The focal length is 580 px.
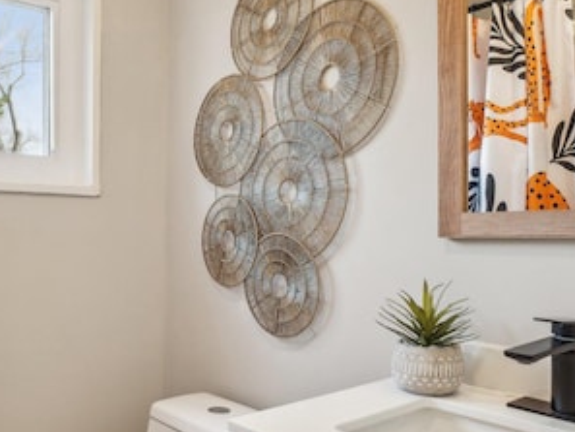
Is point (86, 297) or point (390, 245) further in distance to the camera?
point (86, 297)

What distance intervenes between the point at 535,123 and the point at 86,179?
1.21 metres

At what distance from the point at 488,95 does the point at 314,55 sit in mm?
432

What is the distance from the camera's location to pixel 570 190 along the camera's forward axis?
1068 mm

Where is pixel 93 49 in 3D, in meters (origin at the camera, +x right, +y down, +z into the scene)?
(-0.59, -0.51, 1.70)

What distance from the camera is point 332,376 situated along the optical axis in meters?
1.38

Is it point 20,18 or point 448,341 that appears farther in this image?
point 20,18

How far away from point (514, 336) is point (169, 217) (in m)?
1.11

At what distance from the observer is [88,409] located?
1.67 metres

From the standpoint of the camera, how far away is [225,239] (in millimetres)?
1634

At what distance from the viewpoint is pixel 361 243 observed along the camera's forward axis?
134 centimetres

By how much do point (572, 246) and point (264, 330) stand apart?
753mm

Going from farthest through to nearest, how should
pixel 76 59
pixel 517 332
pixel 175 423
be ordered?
pixel 76 59
pixel 175 423
pixel 517 332

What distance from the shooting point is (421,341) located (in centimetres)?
113

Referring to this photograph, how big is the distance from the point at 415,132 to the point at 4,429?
132 cm

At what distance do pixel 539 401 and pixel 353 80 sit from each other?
75cm

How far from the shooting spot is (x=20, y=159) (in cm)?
163

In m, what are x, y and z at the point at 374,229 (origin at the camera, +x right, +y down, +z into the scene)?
(0.18, 0.03, 1.32)

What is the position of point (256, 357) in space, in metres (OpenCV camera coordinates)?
(-0.09, 0.39, 1.56)

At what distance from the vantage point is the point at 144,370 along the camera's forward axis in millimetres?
1819

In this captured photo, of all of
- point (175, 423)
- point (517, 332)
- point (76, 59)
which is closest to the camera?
point (517, 332)

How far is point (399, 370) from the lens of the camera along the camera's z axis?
1117mm

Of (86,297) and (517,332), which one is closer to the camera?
(517,332)
